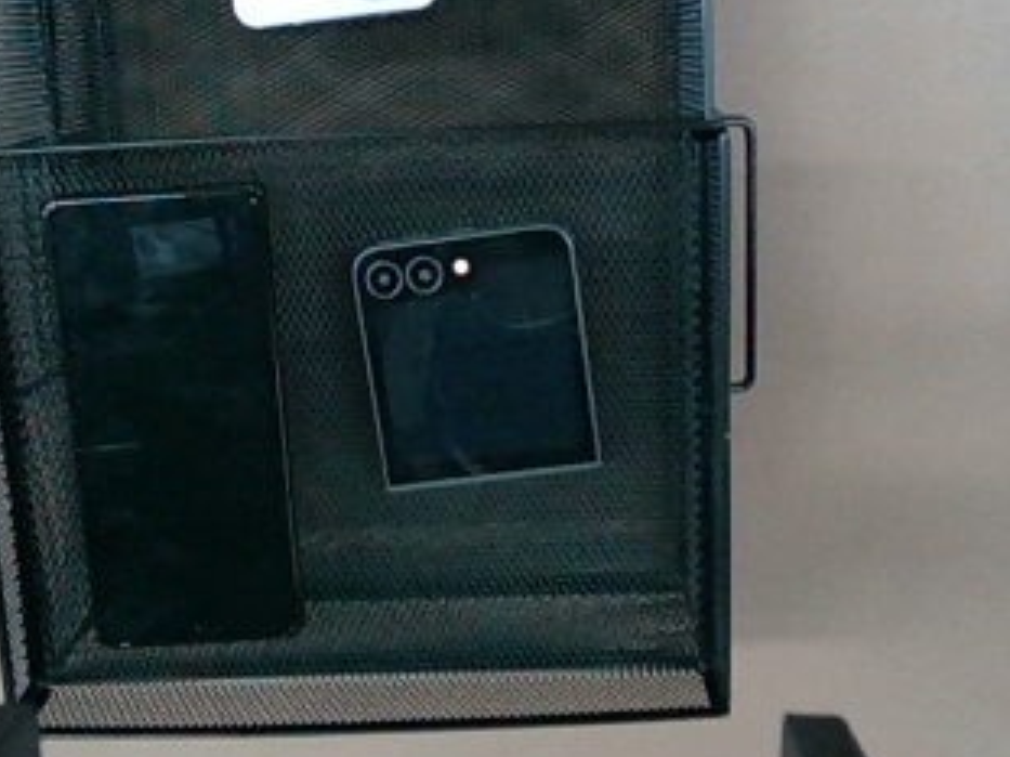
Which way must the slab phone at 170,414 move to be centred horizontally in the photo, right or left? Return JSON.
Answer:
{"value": "right"}
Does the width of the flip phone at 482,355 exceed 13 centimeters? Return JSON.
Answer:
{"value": false}
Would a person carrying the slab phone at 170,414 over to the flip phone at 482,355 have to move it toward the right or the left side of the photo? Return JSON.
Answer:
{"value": "right"}
